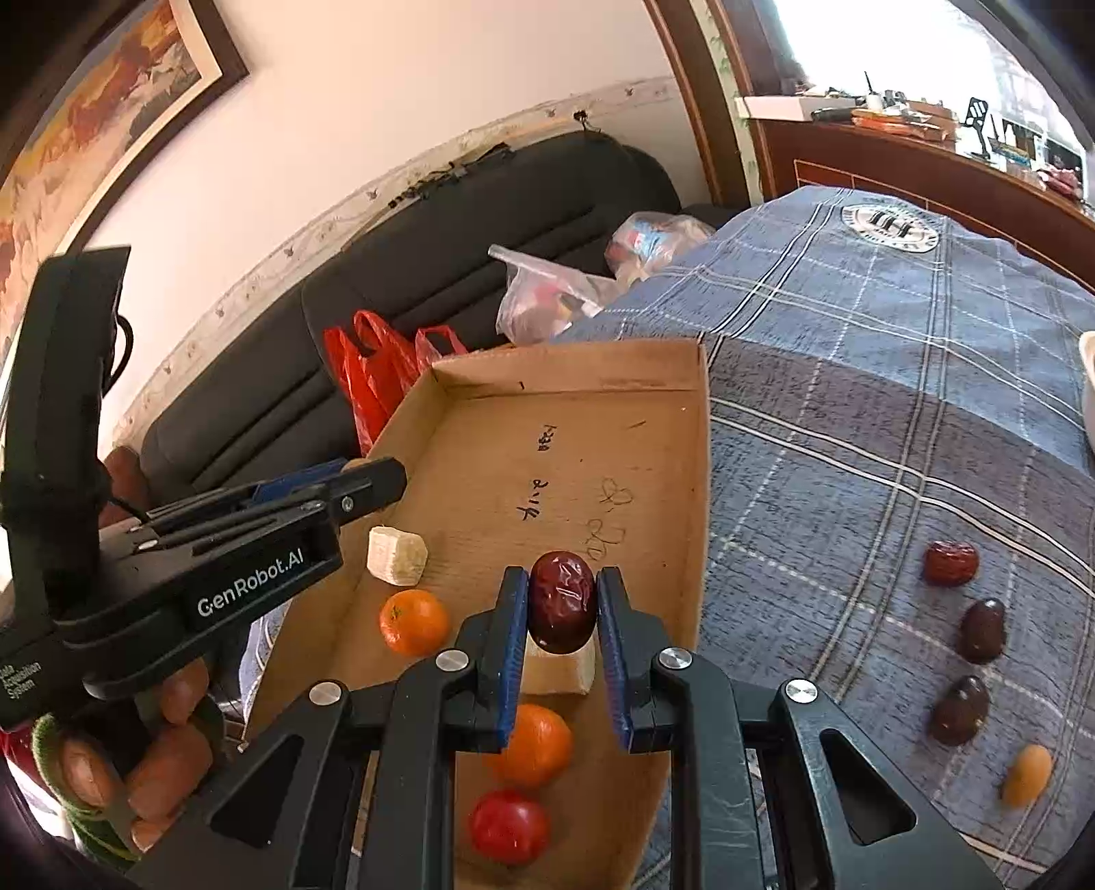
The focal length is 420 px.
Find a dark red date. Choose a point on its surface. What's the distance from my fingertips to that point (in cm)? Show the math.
Where the fingertips would meet: at (561, 587), depth: about 12.9 cm
Dark red date: at (560, 585), depth: about 11.2 cm
Forward = object depth - fingertip depth = 11.2 - 12.9 = -1.7 cm
Right of the fingertips: about 0.0 cm
Down from the fingertips: about -0.6 cm
Total distance = sqrt(forward^2 + right^2 + down^2) = sqrt((-1.7)^2 + 0.0^2 + (-0.6)^2) = 1.8 cm
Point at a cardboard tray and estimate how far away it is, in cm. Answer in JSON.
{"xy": [599, 422], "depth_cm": 26.3}
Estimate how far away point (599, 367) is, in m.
0.270
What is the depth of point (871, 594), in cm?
14.5
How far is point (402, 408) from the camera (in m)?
0.287
